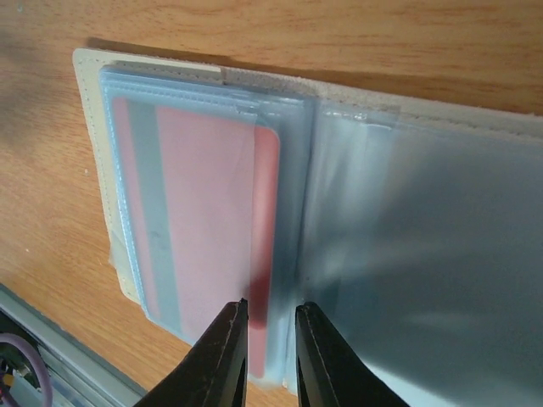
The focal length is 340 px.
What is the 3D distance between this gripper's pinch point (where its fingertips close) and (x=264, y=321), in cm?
0.4

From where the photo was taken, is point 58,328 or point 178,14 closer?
point 178,14

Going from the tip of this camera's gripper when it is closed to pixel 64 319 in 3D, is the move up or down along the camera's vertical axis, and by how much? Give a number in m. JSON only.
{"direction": "down", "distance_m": 0.048}

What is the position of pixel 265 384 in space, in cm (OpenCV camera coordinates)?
(-0.1, 6.6, 11.9)

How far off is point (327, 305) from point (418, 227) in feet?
0.109

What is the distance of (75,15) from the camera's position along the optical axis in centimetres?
10.3

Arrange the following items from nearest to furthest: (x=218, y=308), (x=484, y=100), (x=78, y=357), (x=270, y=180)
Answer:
1. (x=484, y=100)
2. (x=270, y=180)
3. (x=218, y=308)
4. (x=78, y=357)

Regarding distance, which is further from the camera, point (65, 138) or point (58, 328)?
point (58, 328)

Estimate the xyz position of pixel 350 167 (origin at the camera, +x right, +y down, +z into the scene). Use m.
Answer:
(0.017, -0.007, 0.071)

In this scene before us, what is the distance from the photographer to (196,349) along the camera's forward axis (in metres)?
0.065

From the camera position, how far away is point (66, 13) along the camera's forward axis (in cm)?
10.5

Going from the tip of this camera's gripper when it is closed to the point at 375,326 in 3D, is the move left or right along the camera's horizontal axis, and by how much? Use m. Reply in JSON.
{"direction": "right", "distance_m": 0.026}

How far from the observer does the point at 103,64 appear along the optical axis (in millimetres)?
104

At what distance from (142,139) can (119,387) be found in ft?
0.711

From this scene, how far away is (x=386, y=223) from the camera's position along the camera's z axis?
0.071 m

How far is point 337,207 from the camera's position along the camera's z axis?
0.248 ft

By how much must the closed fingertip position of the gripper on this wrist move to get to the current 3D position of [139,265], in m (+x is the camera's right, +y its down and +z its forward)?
(-0.049, -0.009, 0.030)

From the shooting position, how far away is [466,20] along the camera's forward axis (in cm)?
5.5

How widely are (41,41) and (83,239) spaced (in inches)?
3.52

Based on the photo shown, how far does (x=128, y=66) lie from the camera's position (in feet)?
0.323

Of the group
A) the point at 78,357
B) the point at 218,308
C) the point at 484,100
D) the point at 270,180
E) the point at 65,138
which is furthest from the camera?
the point at 78,357

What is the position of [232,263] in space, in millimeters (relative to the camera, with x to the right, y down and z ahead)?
(-10, 18, 95)

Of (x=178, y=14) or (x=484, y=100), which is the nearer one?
(x=484, y=100)

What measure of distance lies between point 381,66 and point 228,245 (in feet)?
0.192

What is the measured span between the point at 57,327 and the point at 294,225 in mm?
274

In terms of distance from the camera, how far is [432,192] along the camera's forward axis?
0.212ft
